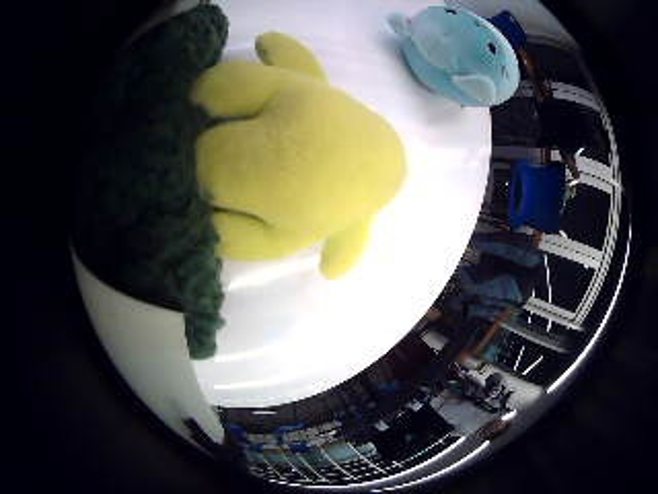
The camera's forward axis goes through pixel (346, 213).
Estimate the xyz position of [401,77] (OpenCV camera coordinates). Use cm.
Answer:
(4.4, -10.9, 9.4)

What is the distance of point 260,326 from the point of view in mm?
80

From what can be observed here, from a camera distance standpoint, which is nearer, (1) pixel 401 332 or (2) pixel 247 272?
(2) pixel 247 272

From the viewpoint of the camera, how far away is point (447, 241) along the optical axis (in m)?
0.17

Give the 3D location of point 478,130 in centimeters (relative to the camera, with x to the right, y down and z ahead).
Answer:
(21.3, -13.1, 17.9)

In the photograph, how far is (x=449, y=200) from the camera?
0.509ft

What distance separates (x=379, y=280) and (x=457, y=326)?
111.7 cm

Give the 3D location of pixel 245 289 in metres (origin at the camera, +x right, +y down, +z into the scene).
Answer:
(-0.061, 0.047, 0.073)

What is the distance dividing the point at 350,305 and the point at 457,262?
20.9 cm

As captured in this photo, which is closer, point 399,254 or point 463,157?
point 399,254

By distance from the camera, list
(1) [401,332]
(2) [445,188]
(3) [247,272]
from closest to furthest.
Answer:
(3) [247,272] < (2) [445,188] < (1) [401,332]

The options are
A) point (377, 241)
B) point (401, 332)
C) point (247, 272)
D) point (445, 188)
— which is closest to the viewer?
point (247, 272)

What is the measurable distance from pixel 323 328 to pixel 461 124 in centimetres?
26.9

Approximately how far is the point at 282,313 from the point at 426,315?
3.636 feet

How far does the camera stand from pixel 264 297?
7.9 cm

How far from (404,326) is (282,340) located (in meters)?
0.17

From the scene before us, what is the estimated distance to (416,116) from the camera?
108 mm

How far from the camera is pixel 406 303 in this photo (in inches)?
6.17

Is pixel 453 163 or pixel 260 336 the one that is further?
pixel 453 163

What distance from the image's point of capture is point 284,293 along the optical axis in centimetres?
8.5

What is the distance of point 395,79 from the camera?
0.09 m

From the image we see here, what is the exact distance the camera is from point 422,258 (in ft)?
0.49

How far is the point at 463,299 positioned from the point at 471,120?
1.37m
